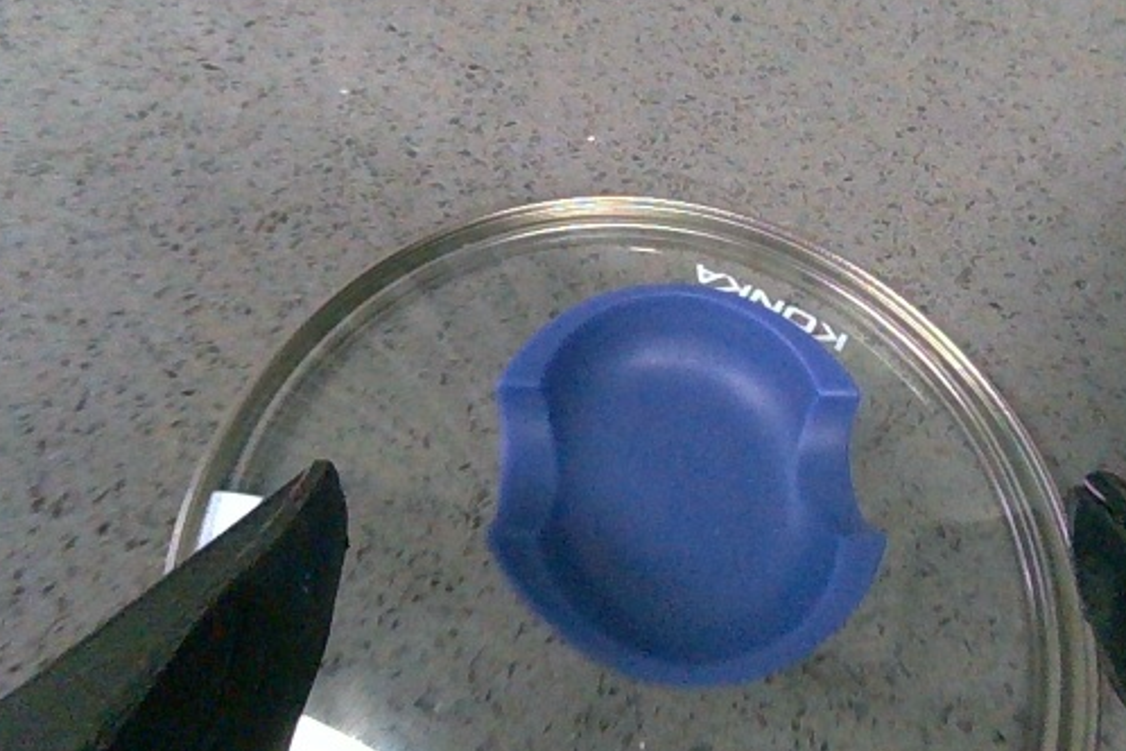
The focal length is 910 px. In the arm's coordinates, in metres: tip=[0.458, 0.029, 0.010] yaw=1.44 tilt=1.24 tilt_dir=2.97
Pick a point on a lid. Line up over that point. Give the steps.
Lid: at (937, 715)
Spot straight below the gripper: (651, 593)
Gap right in the image ≈ 0.060 m
Gap up in the image ≈ 0.000 m
Image right, in the arm's axes = (cos(yaw), sin(yaw)) = (cos(1.44), sin(1.44)) = (0.130, 0.991)
Image up, in the arm's axes = (-sin(yaw), cos(yaw)) = (-0.991, 0.130)
Move = gap right · image right + gap up · image up = 0.060 · (0.130, 0.991) + 0.000 · (-0.991, 0.130) = (0.008, 0.059) m
New position = tip + move = (0.458, 0.029) + (0.008, 0.059) = (0.466, 0.088) m
Length of the move = √(0.008² + 0.059²) = 0.060 m
Lined up already (within 0.02 m)? 0.060 ≥ 0.02, so no
